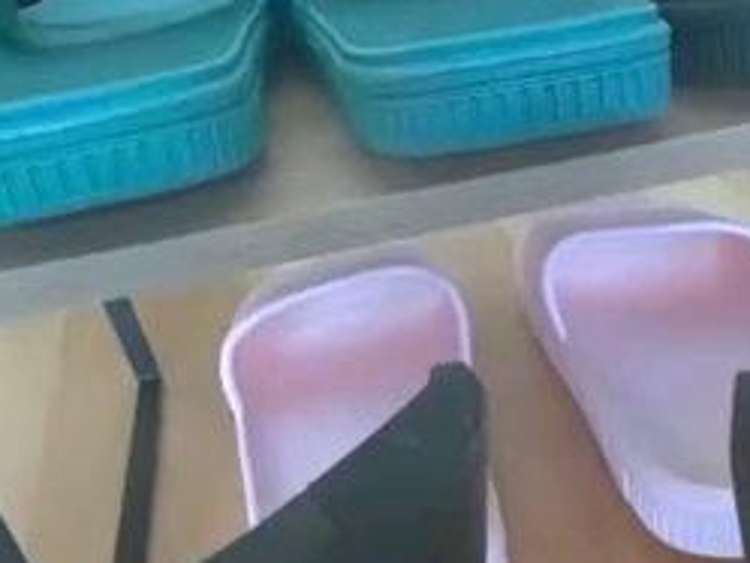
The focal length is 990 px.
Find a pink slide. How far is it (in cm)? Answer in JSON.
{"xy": [338, 338], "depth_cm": 39.2}
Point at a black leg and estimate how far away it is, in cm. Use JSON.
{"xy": [146, 429], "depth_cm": 41.5}
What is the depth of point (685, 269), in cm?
43.6
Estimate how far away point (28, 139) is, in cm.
20.2
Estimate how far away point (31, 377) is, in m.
0.465
